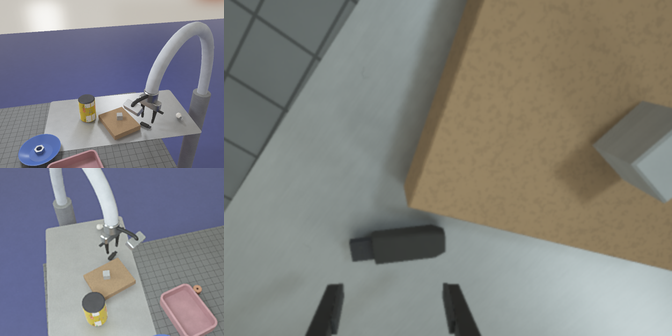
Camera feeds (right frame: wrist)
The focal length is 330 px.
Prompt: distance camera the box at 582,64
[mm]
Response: around 137 millimeters

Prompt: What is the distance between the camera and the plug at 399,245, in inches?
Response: around 7 inches

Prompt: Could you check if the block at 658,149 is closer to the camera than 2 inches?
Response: no

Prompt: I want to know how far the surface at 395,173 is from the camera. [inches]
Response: around 6 inches

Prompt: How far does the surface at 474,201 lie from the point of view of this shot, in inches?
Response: around 6 inches

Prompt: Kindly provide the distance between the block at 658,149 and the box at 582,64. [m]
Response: around 0.04 meters

